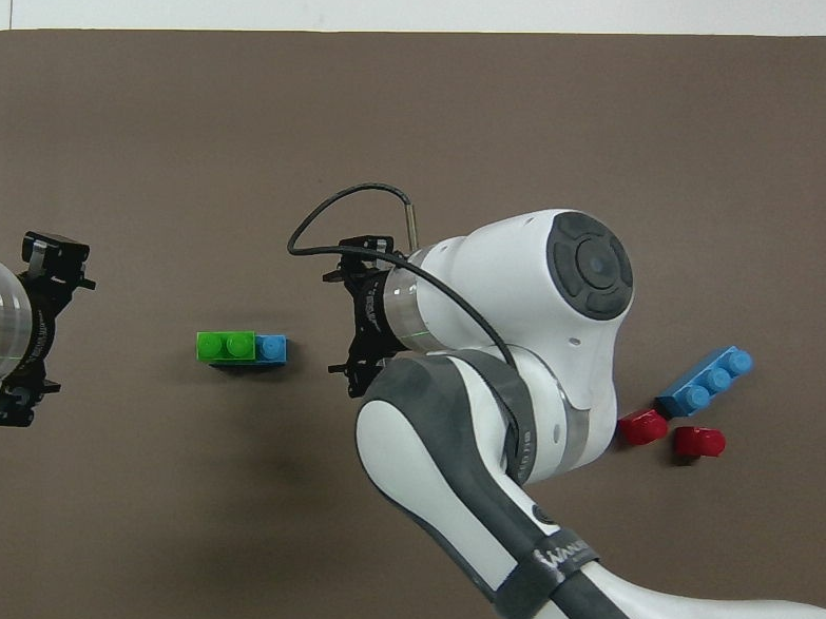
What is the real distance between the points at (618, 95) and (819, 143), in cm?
25.2
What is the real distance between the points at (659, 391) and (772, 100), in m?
0.39
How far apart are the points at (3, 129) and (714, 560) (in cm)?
98.3
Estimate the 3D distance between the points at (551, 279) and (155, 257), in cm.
56.0
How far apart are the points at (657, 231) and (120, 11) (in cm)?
71.8
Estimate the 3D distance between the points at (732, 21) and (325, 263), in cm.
59.6
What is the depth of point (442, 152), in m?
0.88
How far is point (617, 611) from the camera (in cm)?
35.1
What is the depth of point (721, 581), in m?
0.82
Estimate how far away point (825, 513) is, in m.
0.84
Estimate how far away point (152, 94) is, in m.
0.89
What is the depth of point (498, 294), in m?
0.46
